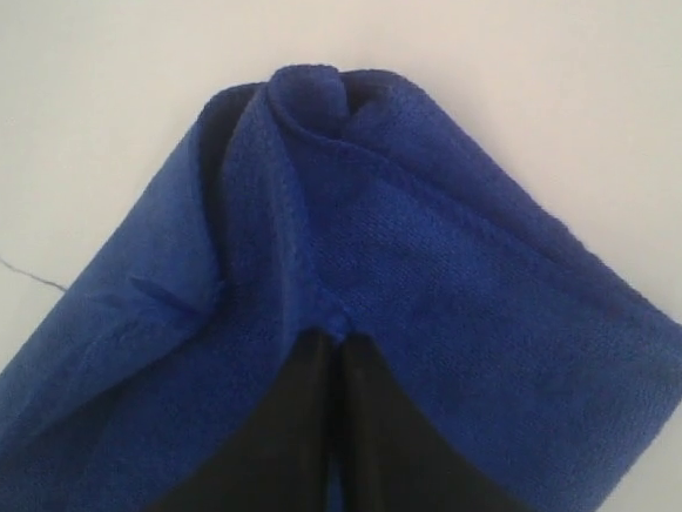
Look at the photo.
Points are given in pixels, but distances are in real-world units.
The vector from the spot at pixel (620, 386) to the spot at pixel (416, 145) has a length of 90 millimetres.
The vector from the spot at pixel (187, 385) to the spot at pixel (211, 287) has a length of 32 millimetres.
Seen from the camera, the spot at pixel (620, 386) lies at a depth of 162 millimetres.
